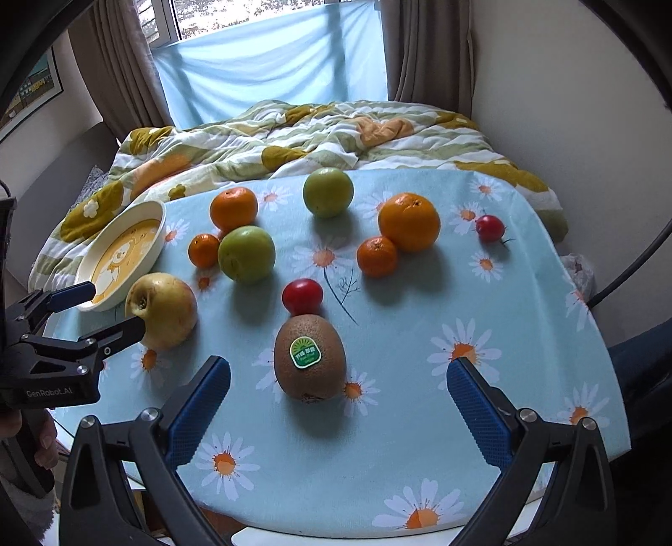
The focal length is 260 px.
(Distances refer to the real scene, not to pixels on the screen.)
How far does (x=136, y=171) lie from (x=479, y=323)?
1092 mm

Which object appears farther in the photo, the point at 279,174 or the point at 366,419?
the point at 279,174

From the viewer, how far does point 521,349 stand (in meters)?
0.173

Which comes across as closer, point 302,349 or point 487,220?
point 302,349

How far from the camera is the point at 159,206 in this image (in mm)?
297

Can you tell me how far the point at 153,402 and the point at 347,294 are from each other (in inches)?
8.27

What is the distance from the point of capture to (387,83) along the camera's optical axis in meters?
1.042

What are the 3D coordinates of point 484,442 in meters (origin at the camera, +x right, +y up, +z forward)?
(0.054, -0.057, 0.070)

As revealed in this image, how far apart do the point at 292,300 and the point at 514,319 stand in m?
0.195

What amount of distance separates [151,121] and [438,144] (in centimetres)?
154.2

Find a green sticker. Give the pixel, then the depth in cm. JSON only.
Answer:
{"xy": [310, 356], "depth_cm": 15.8}

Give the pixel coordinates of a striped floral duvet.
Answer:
(319, 135)

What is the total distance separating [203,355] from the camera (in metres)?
0.201

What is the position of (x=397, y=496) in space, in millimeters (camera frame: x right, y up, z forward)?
(41, -140, 127)

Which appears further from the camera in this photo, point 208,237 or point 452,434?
point 208,237

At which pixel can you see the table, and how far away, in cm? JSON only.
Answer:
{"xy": [525, 328], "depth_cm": 18.2}

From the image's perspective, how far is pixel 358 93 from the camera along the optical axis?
1176mm

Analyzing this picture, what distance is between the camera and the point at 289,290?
0.663 feet

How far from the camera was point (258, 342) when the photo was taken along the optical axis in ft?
0.671

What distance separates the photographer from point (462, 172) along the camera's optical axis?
12.48 inches
